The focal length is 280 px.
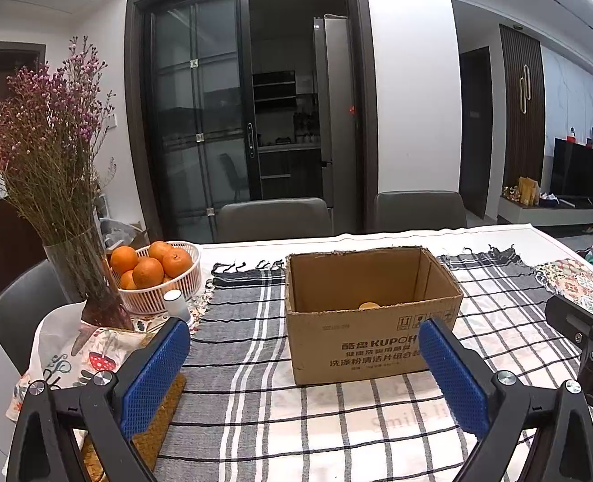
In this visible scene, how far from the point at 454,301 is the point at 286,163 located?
11.175 ft

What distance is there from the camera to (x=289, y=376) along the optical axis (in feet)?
1.305

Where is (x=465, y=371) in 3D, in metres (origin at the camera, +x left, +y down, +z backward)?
(-0.054, 0.042, -0.071)

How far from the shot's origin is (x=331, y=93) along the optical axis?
1626 millimetres

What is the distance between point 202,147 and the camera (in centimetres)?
164.8

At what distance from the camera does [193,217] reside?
1853 millimetres

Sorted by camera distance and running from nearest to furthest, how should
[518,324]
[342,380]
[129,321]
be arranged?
[342,380] < [518,324] < [129,321]

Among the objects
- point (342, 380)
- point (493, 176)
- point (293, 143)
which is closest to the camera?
point (342, 380)

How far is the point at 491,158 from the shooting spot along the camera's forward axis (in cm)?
250.1

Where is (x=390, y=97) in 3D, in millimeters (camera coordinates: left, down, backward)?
(-546, -843, -1413)

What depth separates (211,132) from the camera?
5.270ft

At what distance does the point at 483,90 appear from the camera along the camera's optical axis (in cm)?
234.4

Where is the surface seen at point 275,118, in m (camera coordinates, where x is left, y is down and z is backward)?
(0.282, -1.641, -3.459)

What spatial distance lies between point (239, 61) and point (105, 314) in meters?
1.578

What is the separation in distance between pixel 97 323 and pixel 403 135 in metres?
1.691

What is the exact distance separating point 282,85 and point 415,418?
3706 millimetres

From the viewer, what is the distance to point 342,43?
1.473 meters

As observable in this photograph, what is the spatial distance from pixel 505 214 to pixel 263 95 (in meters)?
3.249

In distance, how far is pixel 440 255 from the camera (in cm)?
70.3

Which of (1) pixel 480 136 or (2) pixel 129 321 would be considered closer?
(2) pixel 129 321

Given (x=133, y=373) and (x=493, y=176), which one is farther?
(x=493, y=176)

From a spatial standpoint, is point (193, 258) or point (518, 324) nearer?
point (518, 324)

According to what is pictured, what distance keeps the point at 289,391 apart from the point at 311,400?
0.119 feet
